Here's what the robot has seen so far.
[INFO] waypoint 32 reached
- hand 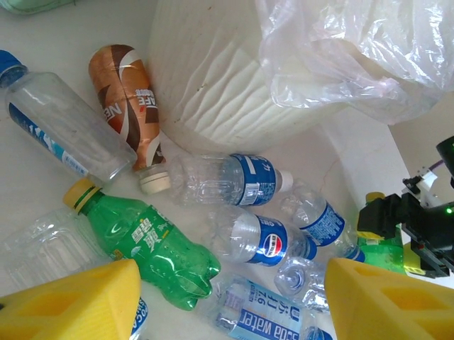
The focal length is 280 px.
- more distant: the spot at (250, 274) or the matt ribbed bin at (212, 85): the spot at (250, 274)
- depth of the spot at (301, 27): 6 inches
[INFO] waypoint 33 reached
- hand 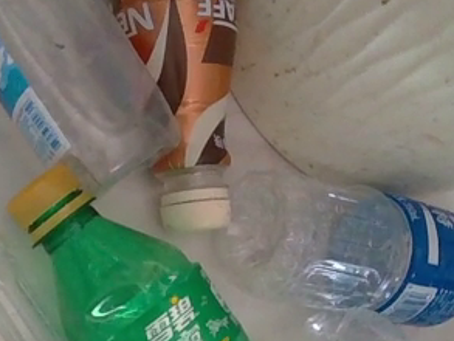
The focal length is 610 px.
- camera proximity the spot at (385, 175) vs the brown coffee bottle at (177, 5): the brown coffee bottle at (177, 5)
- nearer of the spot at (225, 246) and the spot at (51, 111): the spot at (51, 111)
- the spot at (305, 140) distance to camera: 13 inches
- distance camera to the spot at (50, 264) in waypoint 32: 10 inches
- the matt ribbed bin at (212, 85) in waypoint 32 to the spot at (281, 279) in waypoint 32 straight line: 9 inches
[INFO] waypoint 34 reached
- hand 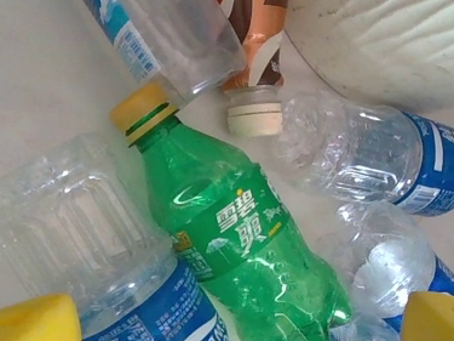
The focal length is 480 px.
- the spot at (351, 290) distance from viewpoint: 11 inches
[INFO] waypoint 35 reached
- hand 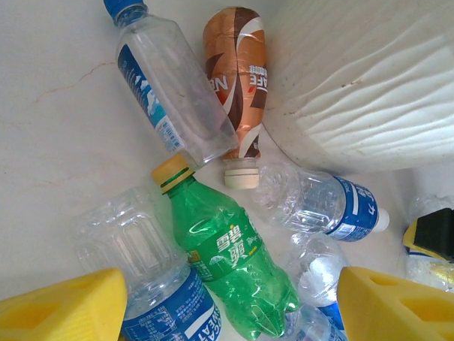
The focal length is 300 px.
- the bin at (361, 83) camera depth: 9 inches
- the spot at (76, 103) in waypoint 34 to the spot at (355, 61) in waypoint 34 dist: 7 inches
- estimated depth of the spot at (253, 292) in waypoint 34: 9 inches
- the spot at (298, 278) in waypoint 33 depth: 11 inches
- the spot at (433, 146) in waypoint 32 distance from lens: 24 inches
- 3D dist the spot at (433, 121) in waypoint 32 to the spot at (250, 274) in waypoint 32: 22 inches
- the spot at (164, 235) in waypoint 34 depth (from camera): 9 inches
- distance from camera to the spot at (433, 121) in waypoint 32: 24 inches
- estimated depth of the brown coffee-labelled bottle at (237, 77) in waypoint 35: 10 inches
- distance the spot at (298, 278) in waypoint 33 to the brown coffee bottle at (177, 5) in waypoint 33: 5 inches
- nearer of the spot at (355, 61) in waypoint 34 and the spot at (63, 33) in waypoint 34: the spot at (63, 33) in waypoint 34
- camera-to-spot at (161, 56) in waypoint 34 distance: 9 inches
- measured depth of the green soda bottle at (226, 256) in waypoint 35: 9 inches
